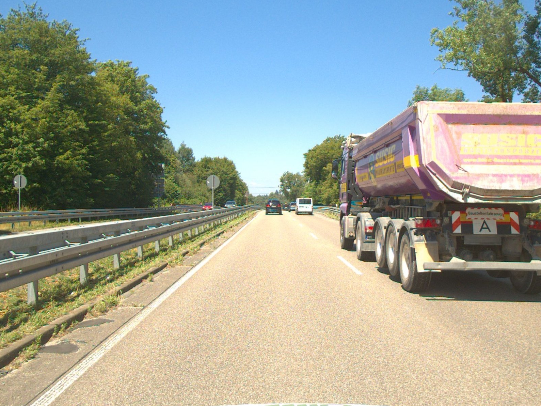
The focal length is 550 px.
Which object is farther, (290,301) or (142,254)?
(142,254)

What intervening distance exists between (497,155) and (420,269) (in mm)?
2365

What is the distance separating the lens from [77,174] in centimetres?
4145

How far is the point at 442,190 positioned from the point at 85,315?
18.0 ft

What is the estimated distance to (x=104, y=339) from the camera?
6.15 m

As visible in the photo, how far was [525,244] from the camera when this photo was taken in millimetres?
8255

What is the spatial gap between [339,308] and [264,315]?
3.90 feet

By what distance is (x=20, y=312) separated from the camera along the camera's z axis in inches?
272

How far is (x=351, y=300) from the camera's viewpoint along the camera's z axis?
28.6 feet

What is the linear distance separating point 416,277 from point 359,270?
11.6 feet

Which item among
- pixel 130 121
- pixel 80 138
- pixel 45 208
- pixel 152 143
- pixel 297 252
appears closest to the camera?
pixel 297 252

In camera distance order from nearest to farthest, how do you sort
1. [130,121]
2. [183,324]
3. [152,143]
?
[183,324] < [130,121] < [152,143]

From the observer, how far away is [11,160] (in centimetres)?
3588

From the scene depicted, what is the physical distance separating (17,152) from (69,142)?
5.78m

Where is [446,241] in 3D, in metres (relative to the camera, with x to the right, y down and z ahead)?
(2.66, 0.55, 8.28)

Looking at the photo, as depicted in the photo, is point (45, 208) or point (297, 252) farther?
point (45, 208)

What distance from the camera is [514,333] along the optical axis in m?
6.60

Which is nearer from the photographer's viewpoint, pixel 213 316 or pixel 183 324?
pixel 183 324

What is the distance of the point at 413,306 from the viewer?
832 centimetres

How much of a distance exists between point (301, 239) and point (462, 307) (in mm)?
15048

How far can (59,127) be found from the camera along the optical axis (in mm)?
39501

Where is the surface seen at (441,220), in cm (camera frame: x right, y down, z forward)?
(256, 24, 820)

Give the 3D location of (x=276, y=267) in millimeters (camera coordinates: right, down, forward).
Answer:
(149, 1455, 13056)
